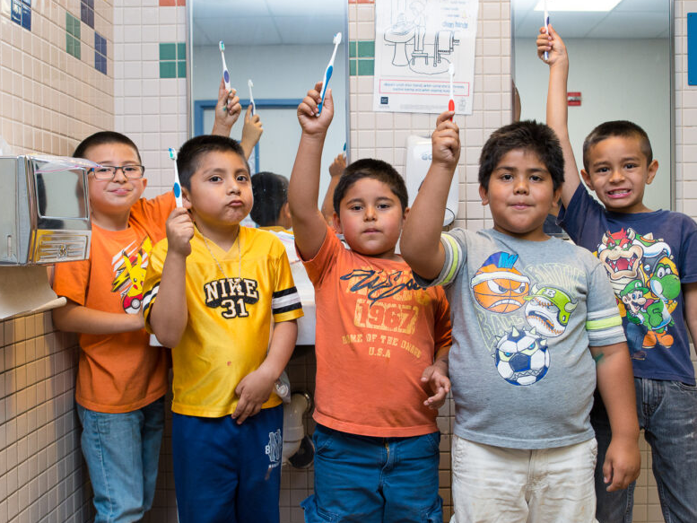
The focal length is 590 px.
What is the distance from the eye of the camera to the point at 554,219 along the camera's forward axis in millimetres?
1861

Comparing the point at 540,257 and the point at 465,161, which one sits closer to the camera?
the point at 540,257

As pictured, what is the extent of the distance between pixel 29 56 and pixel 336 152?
872 mm

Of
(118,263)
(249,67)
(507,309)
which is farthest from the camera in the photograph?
(249,67)

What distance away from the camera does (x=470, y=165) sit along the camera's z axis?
1.90 metres

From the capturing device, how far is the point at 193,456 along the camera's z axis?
1.33 m

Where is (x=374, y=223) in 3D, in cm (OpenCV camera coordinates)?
(6, -9, 136)

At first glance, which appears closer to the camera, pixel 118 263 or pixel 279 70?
pixel 118 263

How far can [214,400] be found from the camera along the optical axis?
1322 millimetres

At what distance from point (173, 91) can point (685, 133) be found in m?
1.65

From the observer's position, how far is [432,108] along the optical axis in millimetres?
1884

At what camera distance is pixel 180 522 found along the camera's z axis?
1361mm

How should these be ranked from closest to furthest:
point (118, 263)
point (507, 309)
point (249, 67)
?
1. point (507, 309)
2. point (118, 263)
3. point (249, 67)

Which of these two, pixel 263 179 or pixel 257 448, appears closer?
pixel 257 448

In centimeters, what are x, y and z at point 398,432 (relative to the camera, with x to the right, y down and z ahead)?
(11, 37, 127)

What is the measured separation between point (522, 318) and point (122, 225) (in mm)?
1040

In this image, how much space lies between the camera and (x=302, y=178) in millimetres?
1227

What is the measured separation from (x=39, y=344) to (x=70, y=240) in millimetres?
395

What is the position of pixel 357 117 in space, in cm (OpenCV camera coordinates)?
(3, -46, 188)

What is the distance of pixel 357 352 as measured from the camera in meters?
1.30

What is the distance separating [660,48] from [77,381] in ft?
6.58

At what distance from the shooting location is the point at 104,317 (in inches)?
55.5

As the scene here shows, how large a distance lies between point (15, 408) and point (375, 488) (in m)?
0.83
